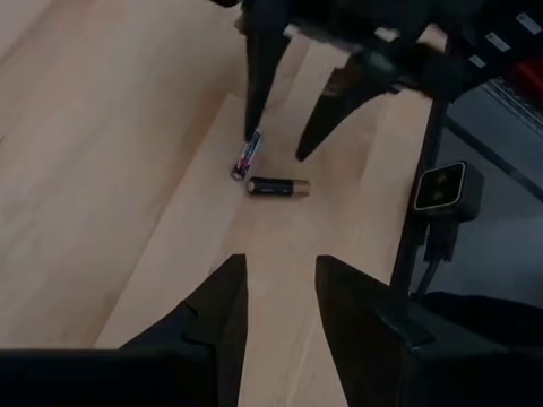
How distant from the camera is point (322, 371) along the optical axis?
0.892ft

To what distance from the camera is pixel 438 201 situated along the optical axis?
0.321 m

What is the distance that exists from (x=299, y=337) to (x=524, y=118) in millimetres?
2119

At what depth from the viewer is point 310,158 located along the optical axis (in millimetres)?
311

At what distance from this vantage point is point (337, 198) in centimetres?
31.5

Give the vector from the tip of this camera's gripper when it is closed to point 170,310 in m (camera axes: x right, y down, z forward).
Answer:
(-0.069, 0.049, 0.124)

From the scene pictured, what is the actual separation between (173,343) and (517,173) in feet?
7.224

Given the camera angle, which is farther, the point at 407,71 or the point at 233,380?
the point at 407,71

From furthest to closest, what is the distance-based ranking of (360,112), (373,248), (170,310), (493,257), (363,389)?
1. (493,257)
2. (360,112)
3. (373,248)
4. (170,310)
5. (363,389)

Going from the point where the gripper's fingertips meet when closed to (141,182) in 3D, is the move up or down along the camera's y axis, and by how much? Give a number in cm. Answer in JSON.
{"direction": "up", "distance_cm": 3.4}

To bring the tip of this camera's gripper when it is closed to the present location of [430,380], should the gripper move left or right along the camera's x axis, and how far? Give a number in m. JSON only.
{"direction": "right", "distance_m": 0.020}

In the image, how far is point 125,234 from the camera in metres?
0.232

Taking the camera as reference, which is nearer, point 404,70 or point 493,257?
point 404,70

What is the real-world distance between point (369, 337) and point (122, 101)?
0.239 m

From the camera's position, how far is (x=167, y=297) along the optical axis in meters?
0.235

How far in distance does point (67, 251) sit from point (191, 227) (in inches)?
3.13

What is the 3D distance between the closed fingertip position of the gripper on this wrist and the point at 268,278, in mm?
164

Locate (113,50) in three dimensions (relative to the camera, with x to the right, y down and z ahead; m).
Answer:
(-0.114, -0.111, 0.257)

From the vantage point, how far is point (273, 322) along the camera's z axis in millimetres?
263

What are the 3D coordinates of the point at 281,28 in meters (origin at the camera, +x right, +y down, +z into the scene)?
(0.005, -0.101, 0.212)

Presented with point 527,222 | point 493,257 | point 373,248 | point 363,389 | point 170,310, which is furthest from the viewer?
point 527,222

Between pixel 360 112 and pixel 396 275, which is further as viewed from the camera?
pixel 360 112

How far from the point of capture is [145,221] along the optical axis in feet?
0.787

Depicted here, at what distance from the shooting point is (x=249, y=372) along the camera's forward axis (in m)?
0.247

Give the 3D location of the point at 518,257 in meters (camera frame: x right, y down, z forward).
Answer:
(1.122, 0.245, 1.729)

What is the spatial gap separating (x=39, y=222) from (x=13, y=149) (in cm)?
4.8

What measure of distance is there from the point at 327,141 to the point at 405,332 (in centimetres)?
27.3
